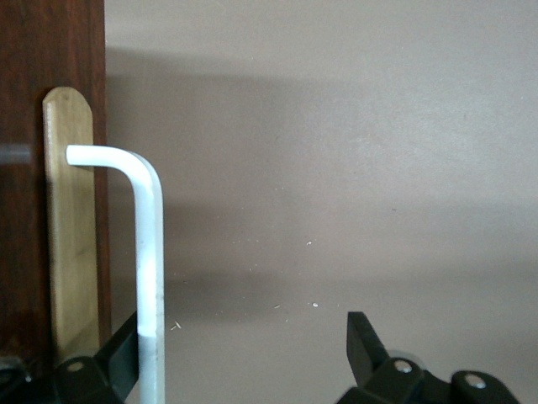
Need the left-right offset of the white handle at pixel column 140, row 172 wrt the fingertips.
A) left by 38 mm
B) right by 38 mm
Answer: A) left by 38 mm
